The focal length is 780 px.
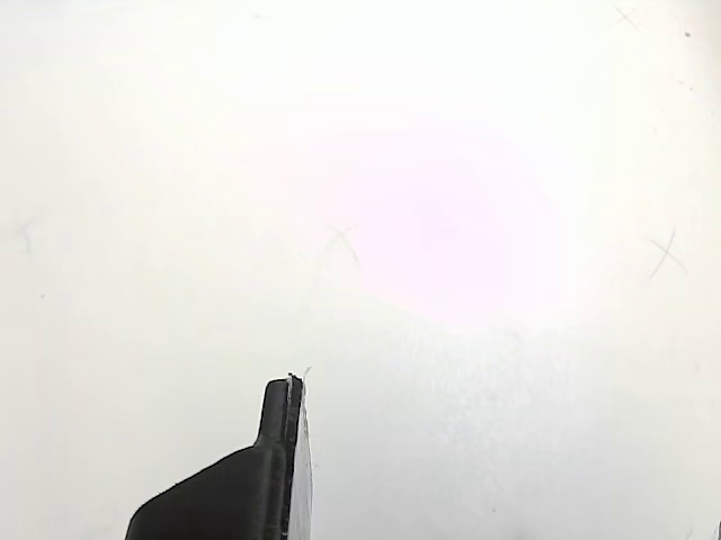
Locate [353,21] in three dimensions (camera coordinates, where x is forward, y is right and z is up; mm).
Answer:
(271, -10, 92)

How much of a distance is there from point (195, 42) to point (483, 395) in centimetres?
16.0

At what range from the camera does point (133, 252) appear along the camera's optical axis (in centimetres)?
23.0

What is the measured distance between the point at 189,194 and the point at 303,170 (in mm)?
37

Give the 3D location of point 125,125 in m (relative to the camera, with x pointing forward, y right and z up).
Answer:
(0.248, -0.087, 0.051)

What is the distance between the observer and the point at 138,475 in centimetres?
20.5

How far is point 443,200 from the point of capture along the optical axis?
0.244 m

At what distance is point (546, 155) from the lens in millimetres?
254

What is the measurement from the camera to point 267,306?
22.7cm

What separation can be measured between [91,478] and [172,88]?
135 millimetres

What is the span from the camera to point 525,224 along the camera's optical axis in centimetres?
24.3

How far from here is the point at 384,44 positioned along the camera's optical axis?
267 mm

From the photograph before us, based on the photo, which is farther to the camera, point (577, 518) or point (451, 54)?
point (451, 54)

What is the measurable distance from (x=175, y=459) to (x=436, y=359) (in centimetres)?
8.1

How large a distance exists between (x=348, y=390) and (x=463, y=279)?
49 mm

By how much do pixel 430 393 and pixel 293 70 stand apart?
12.1 centimetres

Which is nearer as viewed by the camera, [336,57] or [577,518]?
[577,518]

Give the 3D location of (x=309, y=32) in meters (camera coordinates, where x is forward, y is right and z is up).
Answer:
(0.268, -0.026, 0.087)

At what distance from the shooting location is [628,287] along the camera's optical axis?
0.237m

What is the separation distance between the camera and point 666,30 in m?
0.282
